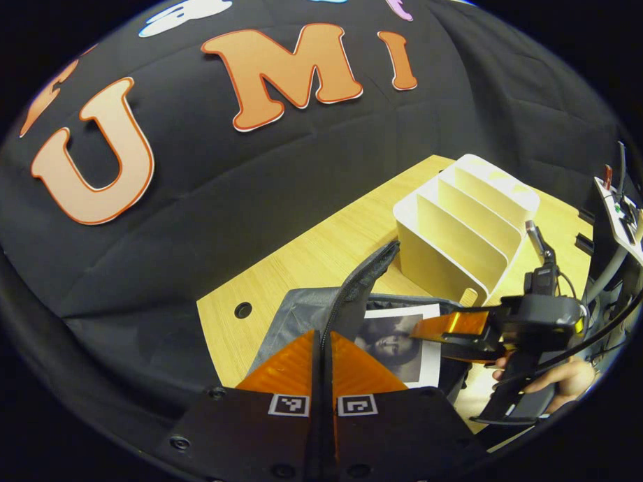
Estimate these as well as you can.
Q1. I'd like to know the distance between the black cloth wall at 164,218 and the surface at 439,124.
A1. About 1182 millimetres

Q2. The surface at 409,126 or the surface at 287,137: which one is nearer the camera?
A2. The surface at 287,137

